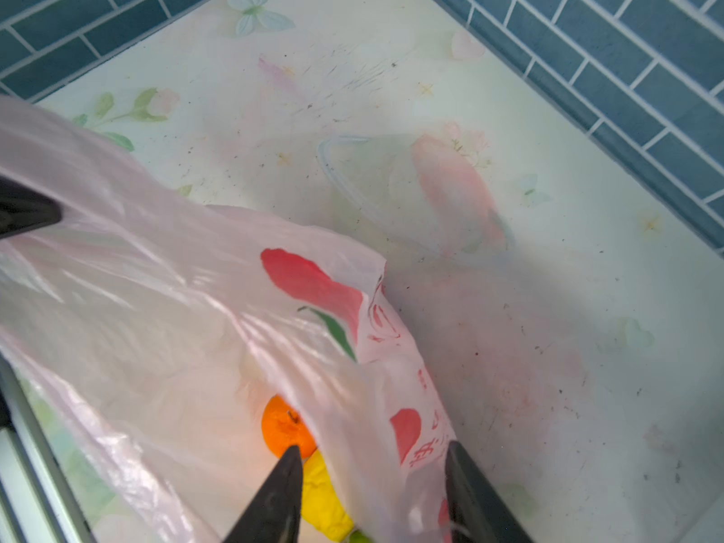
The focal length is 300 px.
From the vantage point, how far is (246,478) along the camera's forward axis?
29.1 cm

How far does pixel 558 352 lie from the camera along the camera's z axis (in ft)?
1.13

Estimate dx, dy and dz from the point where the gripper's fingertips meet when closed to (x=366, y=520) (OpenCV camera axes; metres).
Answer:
(0.000, 0.023, 0.004)

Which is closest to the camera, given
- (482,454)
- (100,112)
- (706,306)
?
(482,454)

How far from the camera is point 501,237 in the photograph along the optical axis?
1.267 feet

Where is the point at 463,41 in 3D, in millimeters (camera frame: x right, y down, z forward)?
(157, -332, 480)

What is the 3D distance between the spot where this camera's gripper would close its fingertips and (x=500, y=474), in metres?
0.29

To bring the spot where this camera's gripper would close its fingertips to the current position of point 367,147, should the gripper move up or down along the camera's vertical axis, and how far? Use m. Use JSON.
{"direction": "up", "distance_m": 0.210}

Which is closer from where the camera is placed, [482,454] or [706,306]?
[482,454]

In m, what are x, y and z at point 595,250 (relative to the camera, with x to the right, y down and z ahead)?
(0.295, -0.025, 0.385)

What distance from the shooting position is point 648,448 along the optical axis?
318mm

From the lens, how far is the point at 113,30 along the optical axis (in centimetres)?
46.8

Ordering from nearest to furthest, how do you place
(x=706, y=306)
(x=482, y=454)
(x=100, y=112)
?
(x=482, y=454) → (x=706, y=306) → (x=100, y=112)

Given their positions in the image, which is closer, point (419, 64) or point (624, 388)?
point (624, 388)

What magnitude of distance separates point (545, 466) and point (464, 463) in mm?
315

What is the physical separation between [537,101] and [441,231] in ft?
0.82

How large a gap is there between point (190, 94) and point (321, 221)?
0.27 meters

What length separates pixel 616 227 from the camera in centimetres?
39.4

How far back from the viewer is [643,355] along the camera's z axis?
34.6 centimetres

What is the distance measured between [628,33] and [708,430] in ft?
1.40

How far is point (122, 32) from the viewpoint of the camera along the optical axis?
1.556ft

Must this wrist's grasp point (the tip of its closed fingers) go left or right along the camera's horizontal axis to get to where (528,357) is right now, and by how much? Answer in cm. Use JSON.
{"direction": "right", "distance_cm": 18.7}

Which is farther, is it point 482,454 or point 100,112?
point 100,112

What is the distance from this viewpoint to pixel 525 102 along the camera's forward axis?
45.0 centimetres

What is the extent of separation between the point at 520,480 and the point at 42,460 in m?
0.49

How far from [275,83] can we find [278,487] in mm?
493

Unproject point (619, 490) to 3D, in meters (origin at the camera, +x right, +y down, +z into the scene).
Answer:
(0.264, 0.209, 0.305)
